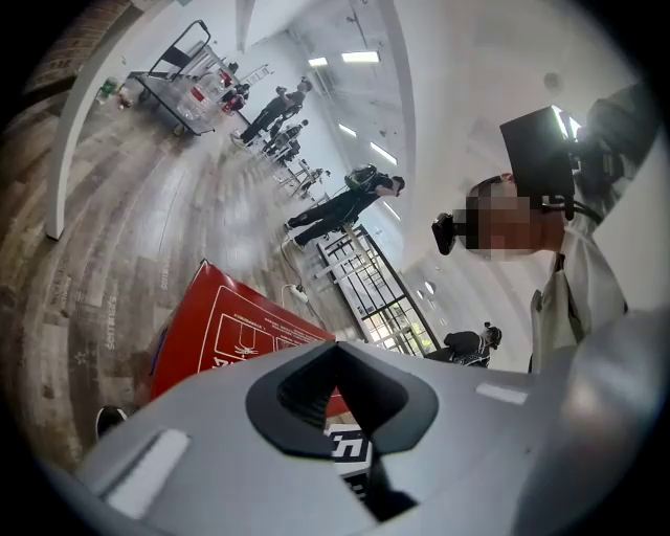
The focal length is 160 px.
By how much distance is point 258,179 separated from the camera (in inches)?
87.06

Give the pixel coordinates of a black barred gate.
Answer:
[366, 294]

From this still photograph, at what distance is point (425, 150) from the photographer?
1801mm

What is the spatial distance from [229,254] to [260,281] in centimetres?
27.9

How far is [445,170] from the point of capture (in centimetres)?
226.1

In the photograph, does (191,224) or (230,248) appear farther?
(230,248)

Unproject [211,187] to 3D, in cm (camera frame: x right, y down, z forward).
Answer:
(-101.9, -66.0, 104.4)

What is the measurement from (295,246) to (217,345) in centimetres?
209.4

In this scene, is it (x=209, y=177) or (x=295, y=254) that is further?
(x=295, y=254)

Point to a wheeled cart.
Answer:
(183,79)

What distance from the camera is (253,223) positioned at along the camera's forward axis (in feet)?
4.695

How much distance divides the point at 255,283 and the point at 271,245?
0.611m

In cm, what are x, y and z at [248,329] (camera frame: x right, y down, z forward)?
(-10.9, 7.9, 18.0)

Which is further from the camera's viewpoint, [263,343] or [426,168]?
[426,168]

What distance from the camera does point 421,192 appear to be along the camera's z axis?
2626mm

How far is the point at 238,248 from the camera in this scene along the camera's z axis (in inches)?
40.68

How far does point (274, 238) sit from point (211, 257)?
0.944m

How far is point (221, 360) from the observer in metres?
0.123

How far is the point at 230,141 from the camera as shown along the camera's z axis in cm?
192.1
